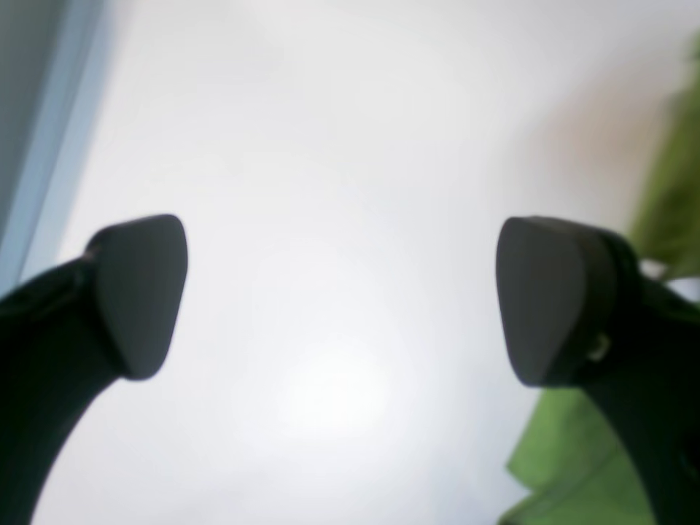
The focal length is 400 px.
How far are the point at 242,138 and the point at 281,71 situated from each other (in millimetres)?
56

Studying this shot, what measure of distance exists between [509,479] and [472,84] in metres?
0.199

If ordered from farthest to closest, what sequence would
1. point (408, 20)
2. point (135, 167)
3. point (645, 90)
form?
point (135, 167), point (408, 20), point (645, 90)

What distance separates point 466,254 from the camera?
205 mm

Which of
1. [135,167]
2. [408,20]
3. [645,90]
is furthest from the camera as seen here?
[135,167]

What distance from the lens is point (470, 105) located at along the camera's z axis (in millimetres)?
213

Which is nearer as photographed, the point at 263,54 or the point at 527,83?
the point at 527,83

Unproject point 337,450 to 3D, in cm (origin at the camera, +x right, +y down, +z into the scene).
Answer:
(-0.7, 11.1, 23.2)

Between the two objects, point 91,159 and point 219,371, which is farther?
point 91,159

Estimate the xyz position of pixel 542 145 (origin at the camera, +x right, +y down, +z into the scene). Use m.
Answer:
(0.092, -0.056, 0.191)

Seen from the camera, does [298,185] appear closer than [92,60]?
Yes

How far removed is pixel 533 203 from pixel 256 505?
250mm

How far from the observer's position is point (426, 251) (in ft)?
0.712

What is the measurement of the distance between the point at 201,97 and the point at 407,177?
0.214 meters

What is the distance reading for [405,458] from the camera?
0.690ft

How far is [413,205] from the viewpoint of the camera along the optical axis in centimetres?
22.4

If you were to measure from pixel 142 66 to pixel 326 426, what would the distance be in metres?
0.385

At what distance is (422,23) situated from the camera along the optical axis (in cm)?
23.3

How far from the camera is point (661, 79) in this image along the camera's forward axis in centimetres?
17.0

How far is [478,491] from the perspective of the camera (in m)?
0.190

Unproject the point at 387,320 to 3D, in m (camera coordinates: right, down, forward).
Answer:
(0.021, 0.033, 0.224)

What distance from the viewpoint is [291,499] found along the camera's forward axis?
245 millimetres

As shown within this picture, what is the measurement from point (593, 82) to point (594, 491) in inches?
7.10
